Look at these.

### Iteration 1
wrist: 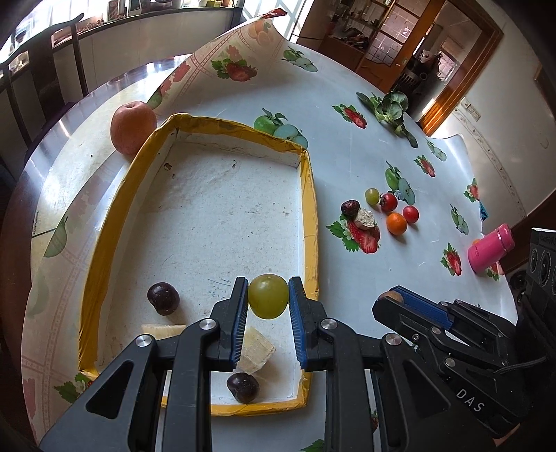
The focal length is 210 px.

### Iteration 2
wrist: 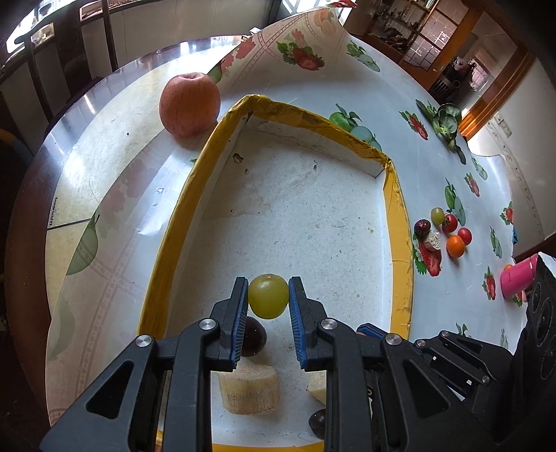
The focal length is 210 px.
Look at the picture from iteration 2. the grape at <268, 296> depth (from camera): 114mm
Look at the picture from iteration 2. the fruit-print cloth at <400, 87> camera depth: 341mm
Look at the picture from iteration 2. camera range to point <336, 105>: 273mm
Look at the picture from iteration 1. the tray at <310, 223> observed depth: 220mm
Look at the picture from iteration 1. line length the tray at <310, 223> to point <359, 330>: 135mm
